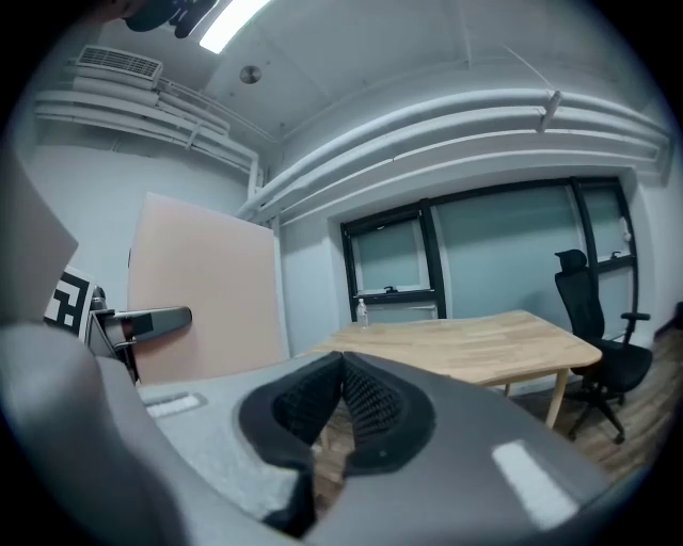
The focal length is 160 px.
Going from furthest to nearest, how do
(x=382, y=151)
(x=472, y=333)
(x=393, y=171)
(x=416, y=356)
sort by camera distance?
(x=393, y=171) → (x=382, y=151) → (x=472, y=333) → (x=416, y=356)

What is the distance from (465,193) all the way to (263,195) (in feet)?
6.241

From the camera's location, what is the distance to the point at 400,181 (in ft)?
4.064

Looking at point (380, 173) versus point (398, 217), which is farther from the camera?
point (398, 217)

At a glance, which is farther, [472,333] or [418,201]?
[418,201]

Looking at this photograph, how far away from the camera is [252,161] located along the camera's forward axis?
1575mm

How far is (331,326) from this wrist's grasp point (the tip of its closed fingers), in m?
1.611

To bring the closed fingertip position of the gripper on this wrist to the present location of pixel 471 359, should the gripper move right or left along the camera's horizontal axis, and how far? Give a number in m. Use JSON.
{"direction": "right", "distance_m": 0.522}

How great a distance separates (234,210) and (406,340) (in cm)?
240.1

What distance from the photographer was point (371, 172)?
126.1 cm

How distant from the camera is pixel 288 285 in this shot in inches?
77.59

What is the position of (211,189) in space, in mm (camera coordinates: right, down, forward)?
(-1657, -1068, 1583)

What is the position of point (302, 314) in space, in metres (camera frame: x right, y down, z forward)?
(-0.469, 0.486, 1.848)

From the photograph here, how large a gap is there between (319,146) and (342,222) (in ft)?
3.122

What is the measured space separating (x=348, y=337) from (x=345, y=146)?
1303mm

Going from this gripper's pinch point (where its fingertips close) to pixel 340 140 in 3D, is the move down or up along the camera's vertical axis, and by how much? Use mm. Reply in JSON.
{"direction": "up", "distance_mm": 943}

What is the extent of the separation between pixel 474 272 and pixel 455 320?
0.580m

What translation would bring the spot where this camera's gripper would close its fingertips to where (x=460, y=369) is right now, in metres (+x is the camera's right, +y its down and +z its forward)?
(0.443, 0.303, 0.357)

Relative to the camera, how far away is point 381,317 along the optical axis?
1694 mm

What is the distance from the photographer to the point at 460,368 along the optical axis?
1.536 ft

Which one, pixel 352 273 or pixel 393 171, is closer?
pixel 393 171

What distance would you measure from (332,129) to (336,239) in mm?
1312

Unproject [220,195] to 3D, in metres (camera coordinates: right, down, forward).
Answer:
(-1.580, -1.007, 1.683)

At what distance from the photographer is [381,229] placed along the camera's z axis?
66.09 inches

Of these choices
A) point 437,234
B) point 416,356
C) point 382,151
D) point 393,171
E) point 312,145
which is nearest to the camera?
point 416,356

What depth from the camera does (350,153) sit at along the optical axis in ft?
3.752

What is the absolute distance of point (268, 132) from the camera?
167.1 centimetres
